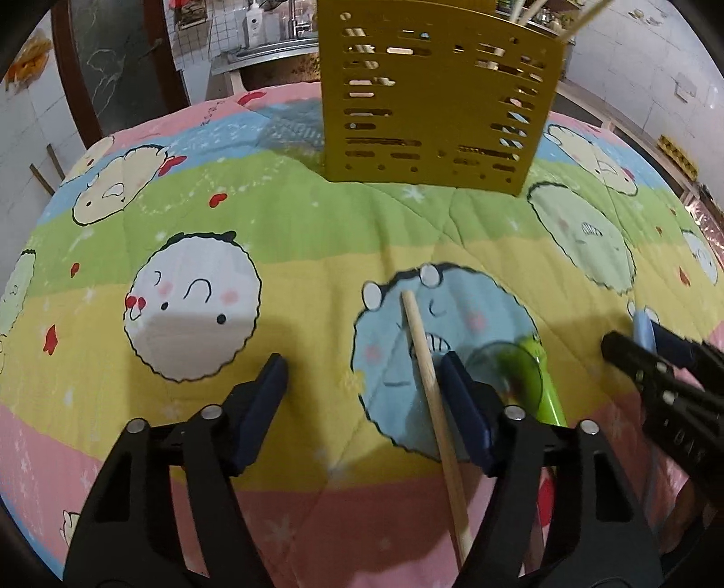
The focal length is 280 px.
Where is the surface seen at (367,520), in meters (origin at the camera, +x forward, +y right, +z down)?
(0.080, 0.002, 0.090)

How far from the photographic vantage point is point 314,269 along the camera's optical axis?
0.471 feet

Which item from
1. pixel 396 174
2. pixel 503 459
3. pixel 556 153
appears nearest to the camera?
pixel 503 459

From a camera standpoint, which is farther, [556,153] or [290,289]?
[556,153]

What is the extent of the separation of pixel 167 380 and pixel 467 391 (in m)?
0.133

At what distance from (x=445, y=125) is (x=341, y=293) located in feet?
0.405

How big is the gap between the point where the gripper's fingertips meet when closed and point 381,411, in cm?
3.0

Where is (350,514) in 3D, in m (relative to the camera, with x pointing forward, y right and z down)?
(0.082, -0.005, 0.087)

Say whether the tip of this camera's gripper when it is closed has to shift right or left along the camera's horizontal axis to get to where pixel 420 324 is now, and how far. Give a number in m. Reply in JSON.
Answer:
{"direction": "right", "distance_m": 0.027}

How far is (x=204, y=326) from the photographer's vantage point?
12.3 centimetres

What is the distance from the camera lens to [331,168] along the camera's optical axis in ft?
0.591

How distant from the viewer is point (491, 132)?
0.491ft

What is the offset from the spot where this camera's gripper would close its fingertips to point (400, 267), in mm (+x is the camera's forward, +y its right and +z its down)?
(14, 20, -46)

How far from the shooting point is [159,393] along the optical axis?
103 millimetres

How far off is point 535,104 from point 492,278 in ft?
0.401

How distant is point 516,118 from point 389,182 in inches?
4.08

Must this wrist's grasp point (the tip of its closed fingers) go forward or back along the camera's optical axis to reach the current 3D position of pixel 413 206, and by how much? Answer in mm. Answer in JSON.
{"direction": "forward", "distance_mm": 41}

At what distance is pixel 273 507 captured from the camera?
0.267ft

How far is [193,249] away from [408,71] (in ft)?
0.546

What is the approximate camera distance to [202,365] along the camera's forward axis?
0.113 m

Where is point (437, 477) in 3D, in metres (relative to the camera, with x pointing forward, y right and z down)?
(0.090, 0.030, 0.076)

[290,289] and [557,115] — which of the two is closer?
[290,289]

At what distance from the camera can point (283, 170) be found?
0.190m

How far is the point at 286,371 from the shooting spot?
111 millimetres

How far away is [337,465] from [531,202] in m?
0.212

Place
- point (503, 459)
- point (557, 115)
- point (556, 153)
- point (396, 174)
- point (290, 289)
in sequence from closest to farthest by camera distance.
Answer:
point (503, 459)
point (290, 289)
point (396, 174)
point (556, 153)
point (557, 115)
